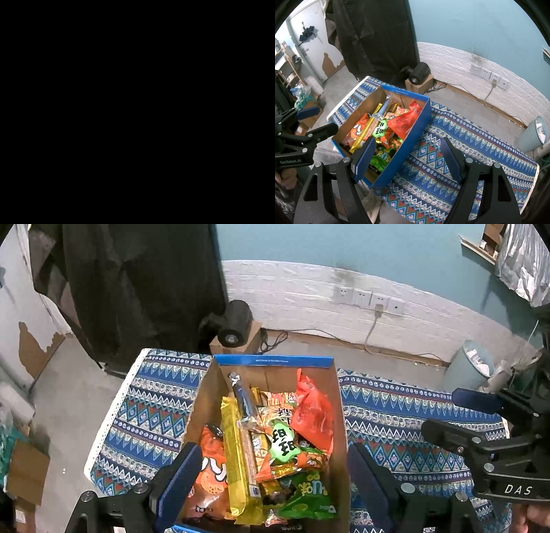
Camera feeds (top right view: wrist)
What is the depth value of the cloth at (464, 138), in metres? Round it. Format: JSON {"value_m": 0.33}
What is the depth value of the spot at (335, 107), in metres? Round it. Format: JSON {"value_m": 0.56}
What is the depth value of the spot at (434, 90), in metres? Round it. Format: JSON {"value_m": 0.99}
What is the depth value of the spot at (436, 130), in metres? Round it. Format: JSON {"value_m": 0.35}
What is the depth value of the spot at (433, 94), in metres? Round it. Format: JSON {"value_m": 0.97}
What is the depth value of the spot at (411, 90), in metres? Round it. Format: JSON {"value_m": 0.99}
